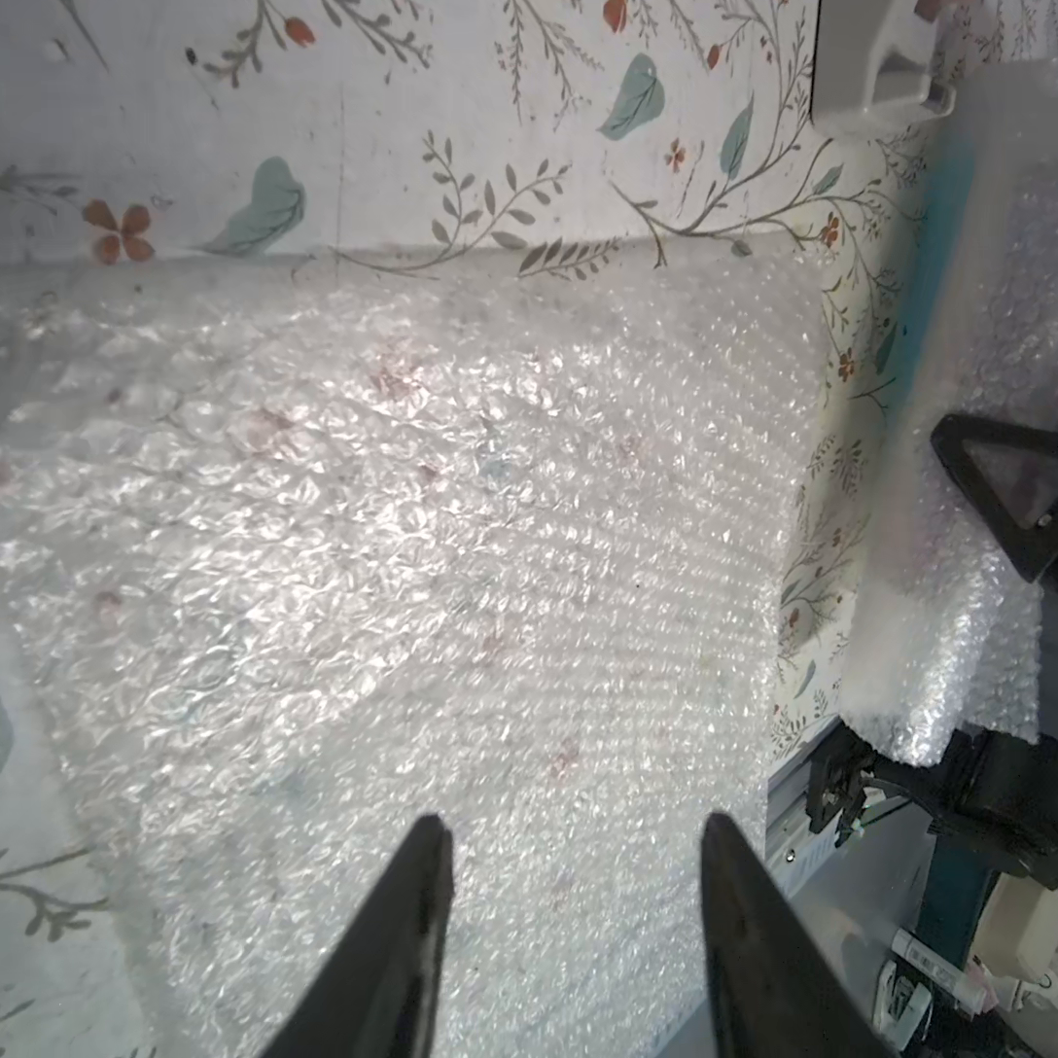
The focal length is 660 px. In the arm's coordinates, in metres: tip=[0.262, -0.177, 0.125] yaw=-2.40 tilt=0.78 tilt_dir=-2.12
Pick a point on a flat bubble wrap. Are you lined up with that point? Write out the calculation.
Flat bubble wrap: at (405, 541)
Going straight down, the gripper lands at: (284, 595)
Offset right in the picture: about 0.036 m
Offset up in the picture: about 0.005 m
Picture right, in the arm's axes = (cos(yaw), sin(yaw)) = (cos(-2.40), sin(-2.40)) = (-0.737, -0.675)
Picture up, in the arm's axes = (-sin(yaw), cos(yaw)) = (0.675, -0.737)
Move = offset right * picture right + offset up * picture up = 0.036 * (-0.737, -0.675) + 0.005 * (0.675, -0.737) = (-0.023, -0.028) m
Target = tip + move = (0.262, -0.177) + (-0.023, -0.028) = (0.239, -0.205) m
Distance to move = sqrt((-0.023)^2 + (-0.028)^2) = 0.036 m
Lined up (within 0.02 m)? 0.036 >= 0.02, so no
